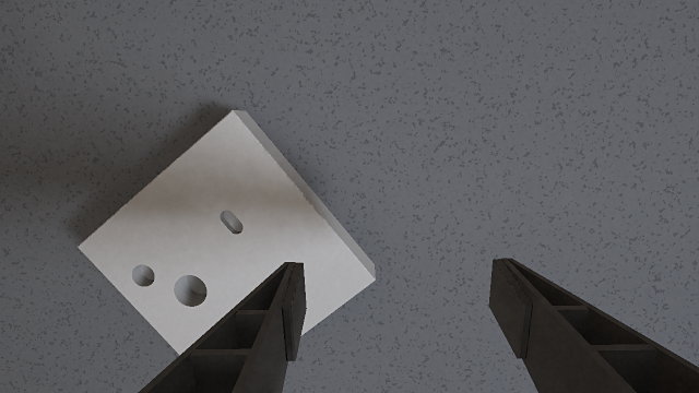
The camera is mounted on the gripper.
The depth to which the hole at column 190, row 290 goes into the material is 14 millimeters.
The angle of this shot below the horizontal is 80°.
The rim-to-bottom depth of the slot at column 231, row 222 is 4 millimeters.
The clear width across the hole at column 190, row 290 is 15 millimeters.
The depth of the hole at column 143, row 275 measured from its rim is 8 millimeters.
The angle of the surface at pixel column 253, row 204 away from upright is 90°.
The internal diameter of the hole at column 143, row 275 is 10 millimeters.
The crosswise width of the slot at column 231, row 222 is 6 millimeters.
